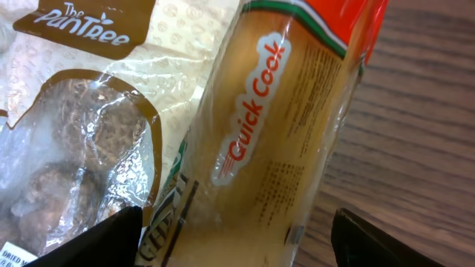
What left/right and up/down correction puts the brown label at (99, 26) dead ahead of the jaws?
[A] right: 69 mm, down: 70 mm
[B] left: 69 mm, up: 70 mm
[C] left: 69 mm, down: 70 mm
[D] right: 69 mm, up: 70 mm
=> [B] left: 69 mm, up: 70 mm
Forward gap along the gripper's axis between gripper tips and the brown label at (99, 26)?
[A] 412 mm
[B] 113 mm
[C] 216 mm
[D] 59 mm
=> [D] 59 mm
